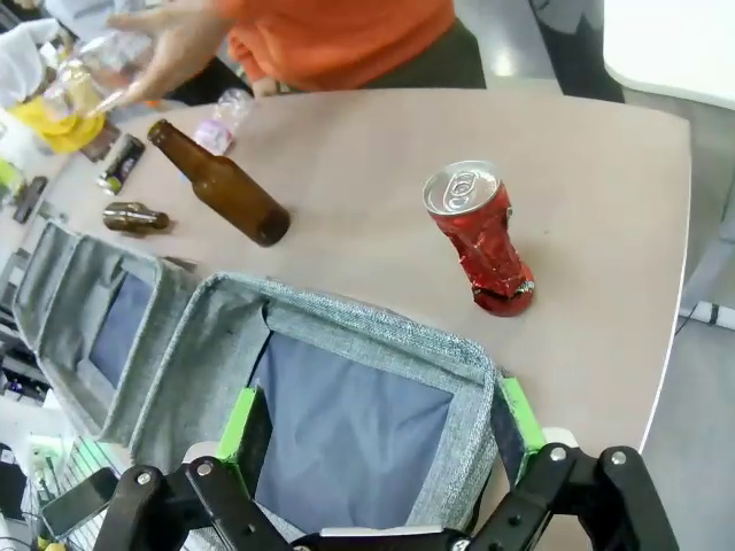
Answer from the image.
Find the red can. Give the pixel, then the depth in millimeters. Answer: (479, 234), 252 millimeters
